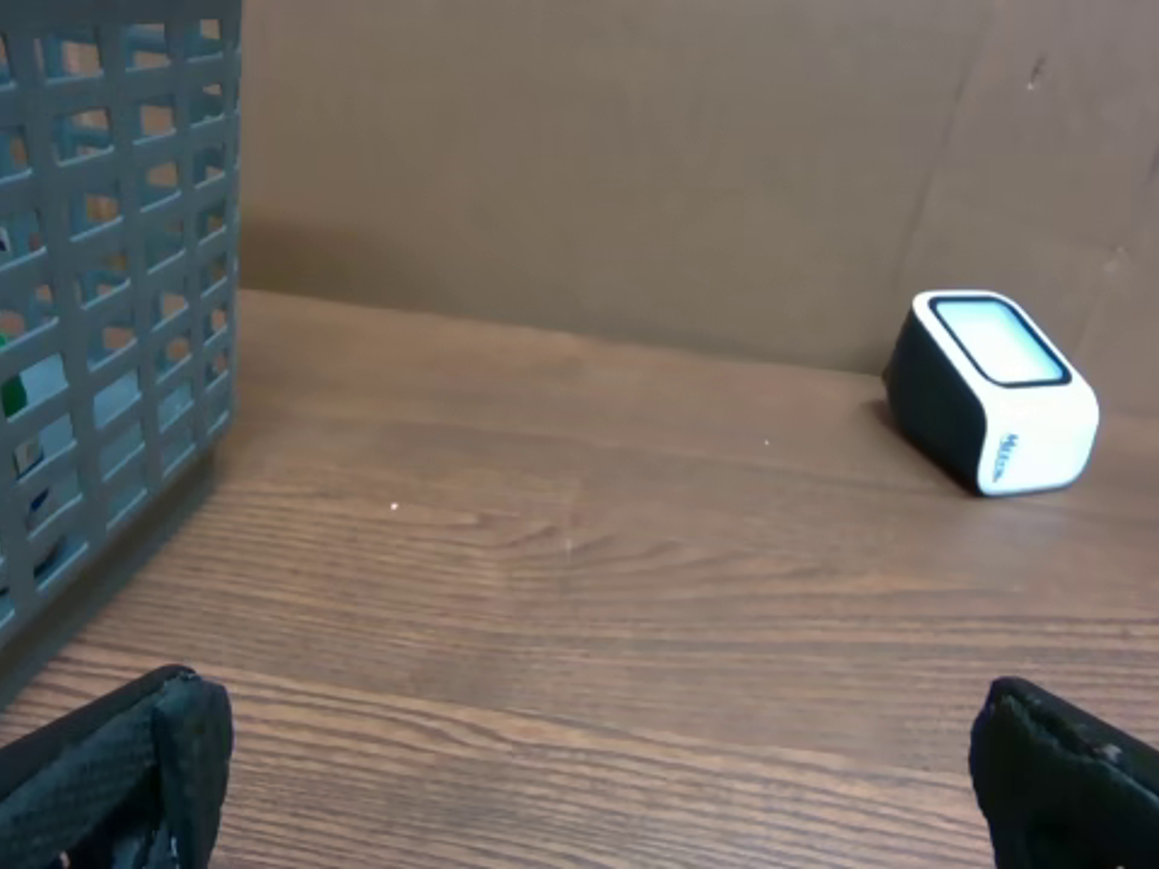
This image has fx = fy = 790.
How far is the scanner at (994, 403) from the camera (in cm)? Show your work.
Physical size ~ 14.5 cm
Opposite edges: (906, 315), (1071, 481)
Size in pixels = sqrt((1071 - 906)**2 + (481 - 315)**2) = 234 px
Distance = focal length * physical size / size in pixels = 790 * 14.5 / 234 = 49.0 cm
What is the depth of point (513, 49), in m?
0.546
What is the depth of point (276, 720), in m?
0.284
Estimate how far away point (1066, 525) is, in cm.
45.3
